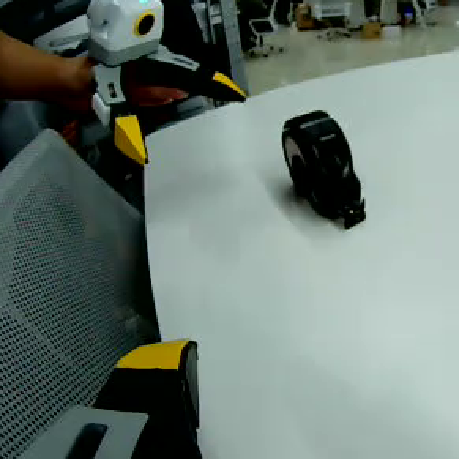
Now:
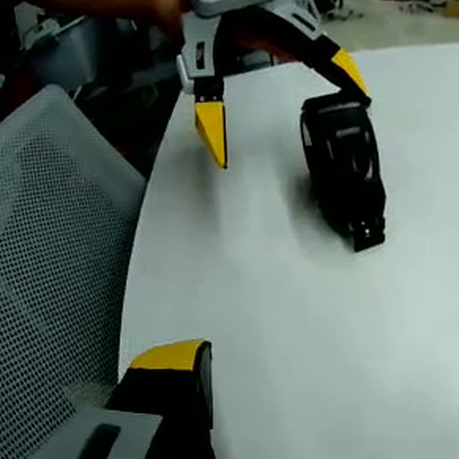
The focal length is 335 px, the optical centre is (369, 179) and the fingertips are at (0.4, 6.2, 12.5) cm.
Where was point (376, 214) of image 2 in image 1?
[355, 199]
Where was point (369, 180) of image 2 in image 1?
[346, 175]
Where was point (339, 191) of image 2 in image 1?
[326, 183]
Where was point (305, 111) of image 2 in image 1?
[288, 129]
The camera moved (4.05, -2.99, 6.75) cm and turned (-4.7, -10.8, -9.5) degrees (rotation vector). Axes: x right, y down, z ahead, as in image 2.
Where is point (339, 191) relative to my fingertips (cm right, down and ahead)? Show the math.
Match in image 1: (326, 183)
Lens distortion: small
Without the rotation = (326, 183) rotated by (4.7, 10.8, 9.5) degrees = (391, 154)
Disparity in x = 391 - 339 = 52 px
Pixels from centre = 391 - 369 = 22 px
Depth = (focal length * move right - pixels from centre * move ahead) / disparity = (335 * 4.05 - 22 * 6.75) / 52 = (1356.75 - 148.5) / 52 = 1208.25 / 52 = 23.2 cm
Right of the camera = (x - centre x) * depth / focal length = (339 - 369) * 23.2 / 335 = -2.1 cm
Down from the camera = (y - centre y) * depth / focal length = (191 - 179) * 23.2 / 335 = 0.8 cm
Offset = (right, down, depth) - fingertips = (-2.1, 0.8, 23.2) - (0.4, 6.2, 12.5) = (-2.5, -5.4, 10.7) cm
Between the fingers? no
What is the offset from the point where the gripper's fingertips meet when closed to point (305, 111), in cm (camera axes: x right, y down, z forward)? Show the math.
Match in image 1: (288, 129)
Lens distortion: small
Without the rotation = (288, 129) rotated by (4.7, 10.8, 9.5) degrees = (363, 95)
Disparity in x = 363 - 305 = 58 px
Pixels from centre = 363 - 369 = -6 px
Depth = (focal length * move right - pixels from centre * move ahead) / disparity = (335 * 4.05 - (-6) * 6.75) / 58 = (1356.75 - (-40.5)) / 58 = 1397.25 / 58 = 24.1 cm
Right of the camera: about -4.8 cm
Down from the camera: about -5.0 cm
Offset = (right, down, depth) - fingertips = (-4.8, -5.0, 24.1) - (0.4, 6.2, 12.5) = (-5.2, -11.2, 11.6) cm
Between the fingers? no
